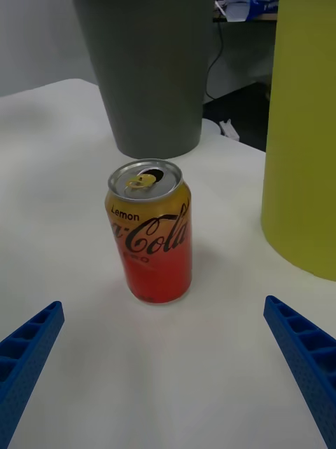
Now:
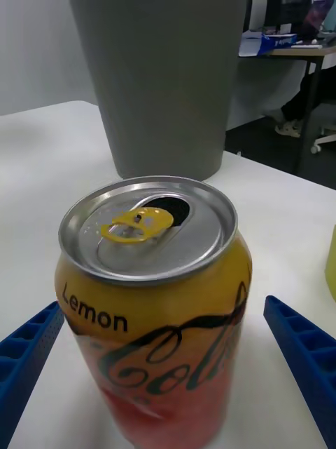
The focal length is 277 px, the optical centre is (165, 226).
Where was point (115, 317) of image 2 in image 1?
[134, 215]
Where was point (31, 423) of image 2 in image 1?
[84, 297]
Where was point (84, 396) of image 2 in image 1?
[111, 285]
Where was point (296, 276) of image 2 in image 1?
[242, 219]
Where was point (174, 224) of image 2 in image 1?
[156, 181]
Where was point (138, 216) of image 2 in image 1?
[141, 178]
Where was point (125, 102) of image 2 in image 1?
[123, 96]
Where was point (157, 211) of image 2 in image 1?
[148, 175]
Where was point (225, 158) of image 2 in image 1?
[203, 135]
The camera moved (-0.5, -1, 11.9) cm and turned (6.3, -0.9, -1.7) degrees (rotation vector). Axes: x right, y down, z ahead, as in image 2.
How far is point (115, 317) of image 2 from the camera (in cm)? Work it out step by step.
Match in image 1: (134, 215)
Lens distortion: small
Corrected for the turn = (134, 215) rotated by (-6.3, 0.9, 1.7) degrees = (138, 245)
Parallax in y = 245 - 317 = -72 px
Pixels from centre = 245 - 226 = 19 px
Depth = (focal length × move down - pixels from centre × move ahead) / parallax = (277 × (-1) - 19 × 11.9) / (-72) = (-277 - 226.1) / (-72) = -503.1 / (-72) = 7.0 cm
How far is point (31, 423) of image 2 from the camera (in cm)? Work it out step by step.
Match in image 1: (84, 297)
Lens distortion: small
Corrected for the turn = (84, 297) rotated by (-6.3, 0.9, 1.7) degrees = (83, 328)
Parallax in y = 328 - 423 = -95 px
Pixels from centre = 328 - 226 = 102 px
Depth = (focal length × move down - pixels from centre × move ahead) / parallax = (277 × (-1) - 102 × 11.9) / (-95) = (-277 - 1213.8) / (-95) = -1490.8 / (-95) = 15.7 cm
